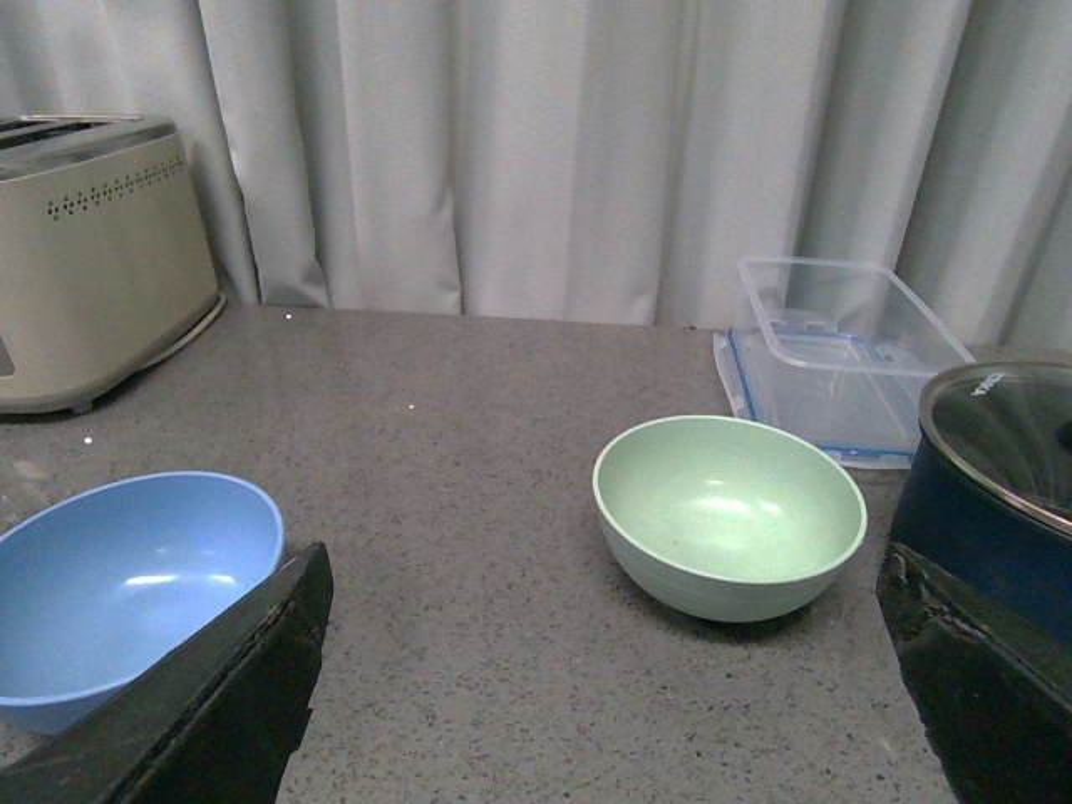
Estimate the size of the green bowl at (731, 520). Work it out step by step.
True span ≈ 12.7 cm
Edges: (600, 518), (866, 518)
Span in pixels = 866 − 600 = 266 px
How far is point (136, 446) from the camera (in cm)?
48.3
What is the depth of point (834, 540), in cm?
33.5
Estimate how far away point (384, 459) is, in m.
0.465
